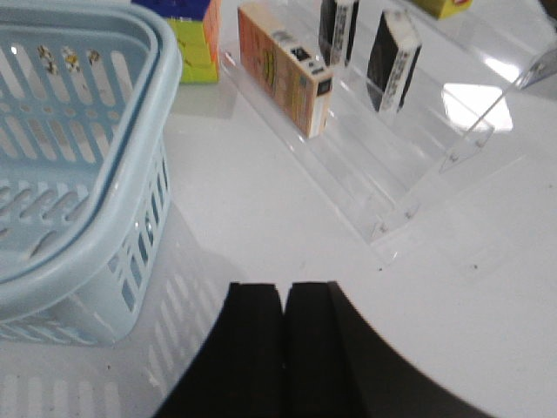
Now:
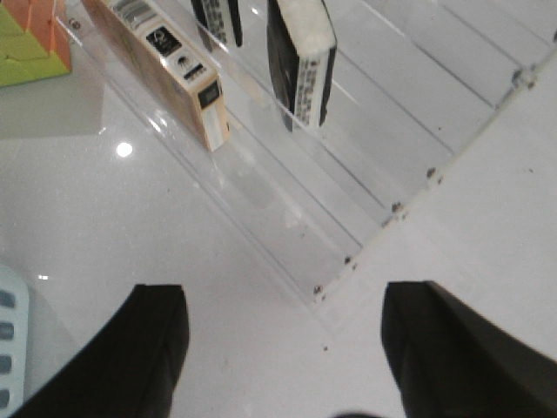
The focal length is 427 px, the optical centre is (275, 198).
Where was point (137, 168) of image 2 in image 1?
[255, 143]
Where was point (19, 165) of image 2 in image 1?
[175, 130]
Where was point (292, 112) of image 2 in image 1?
[383, 93]
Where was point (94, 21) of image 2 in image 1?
[242, 51]
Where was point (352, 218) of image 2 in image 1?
[408, 196]
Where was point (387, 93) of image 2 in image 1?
[439, 124]
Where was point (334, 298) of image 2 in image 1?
[391, 244]
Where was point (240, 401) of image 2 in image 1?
hidden
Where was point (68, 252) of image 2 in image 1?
[202, 185]
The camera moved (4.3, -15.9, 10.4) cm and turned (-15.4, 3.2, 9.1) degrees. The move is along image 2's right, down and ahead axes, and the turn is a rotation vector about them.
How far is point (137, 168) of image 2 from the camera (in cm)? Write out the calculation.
Match in image 1: (255, 143)
Lens distortion: small
With the camera's turn undone = (255, 143) rotated by (15.4, -3.2, -9.1) degrees = (210, 25)
Disparity in y = 25 - 168 = -143 px
Pixels from centre = 25 - 198 = -173 px
Depth = (focal length * move down - pixels from centre * move ahead) / disparity = (427 * (-15.9) - (-173) * 10.4) / (-143) = (-6789.3 - (-1799.2)) / (-143) = -4990.1 / (-143) = 34.9 cm
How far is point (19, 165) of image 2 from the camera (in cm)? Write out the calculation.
Match in image 1: (175, 130)
Lens distortion: small
With the camera's turn undone = (175, 130) rotated by (15.4, -3.2, -9.1) degrees = (120, 23)
Disparity in y = 23 - 165 = -142 px
Pixels from centre = 23 - 198 = -175 px
Depth = (focal length * move down - pixels from centre * move ahead) / disparity = (427 * (-15.9) - (-175) * 10.4) / (-142) = (-6789.3 - (-1820)) / (-142) = -4969.3 / (-142) = 35.0 cm
